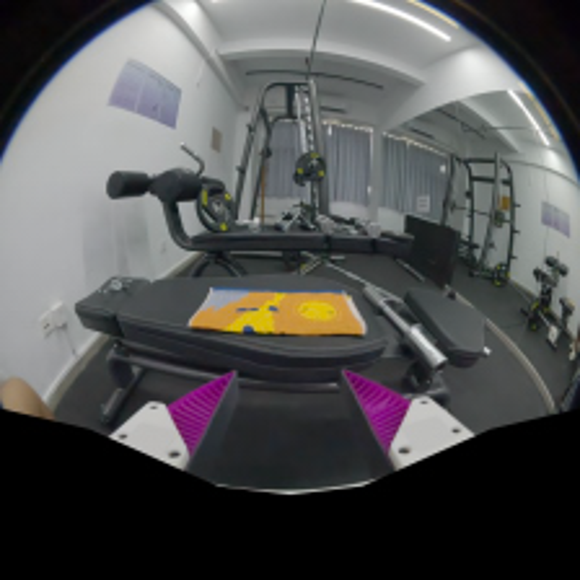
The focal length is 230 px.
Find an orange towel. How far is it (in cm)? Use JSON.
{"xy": [275, 317], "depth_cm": 48.0}
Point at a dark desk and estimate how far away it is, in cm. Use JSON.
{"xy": [130, 317], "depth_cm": 44.9}
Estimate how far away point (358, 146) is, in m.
4.13
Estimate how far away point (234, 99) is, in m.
2.85
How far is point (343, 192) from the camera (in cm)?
461.2
